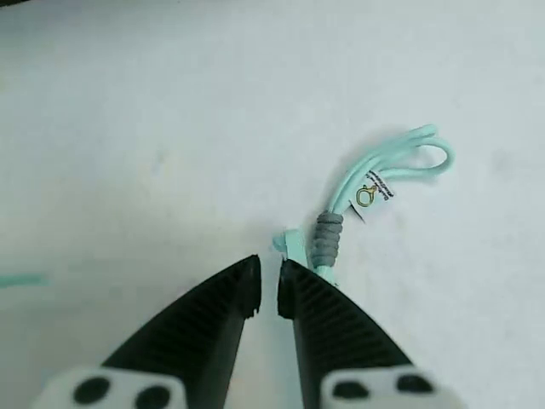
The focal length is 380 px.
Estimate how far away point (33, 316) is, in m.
0.25
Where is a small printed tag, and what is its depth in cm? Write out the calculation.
Pixel: (373, 191)
Edge pixels: (352, 207), (384, 181)
Size in the image = √((384 − 352)² + (207 − 181)²) = 41 px
Actual size ≈ 2.7 cm
Distance from the camera = focal length × actual size / size in the image = 380 × 2.7 / 41 = 25.0 cm
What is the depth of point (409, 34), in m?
0.28
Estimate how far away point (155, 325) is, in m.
0.10
